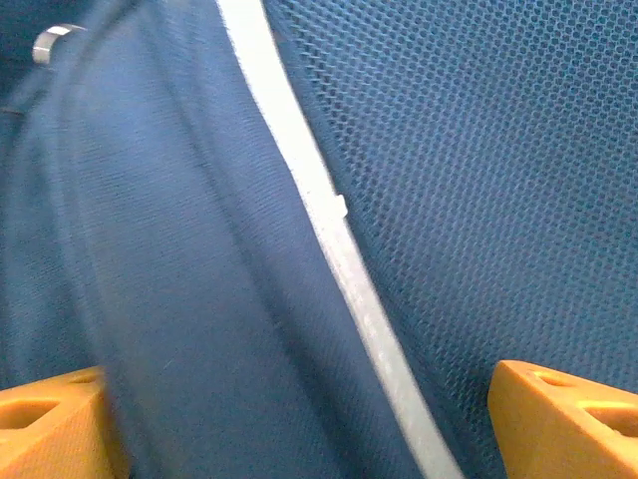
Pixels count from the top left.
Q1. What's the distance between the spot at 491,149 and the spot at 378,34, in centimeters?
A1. 3.9 cm

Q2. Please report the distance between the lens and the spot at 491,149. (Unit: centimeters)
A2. 9.6 cm

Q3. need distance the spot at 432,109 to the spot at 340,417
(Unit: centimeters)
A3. 7.5 cm

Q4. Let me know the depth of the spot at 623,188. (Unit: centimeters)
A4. 9.8 cm

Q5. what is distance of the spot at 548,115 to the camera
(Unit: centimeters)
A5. 9.9 cm

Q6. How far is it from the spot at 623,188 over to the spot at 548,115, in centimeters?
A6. 2.6 cm

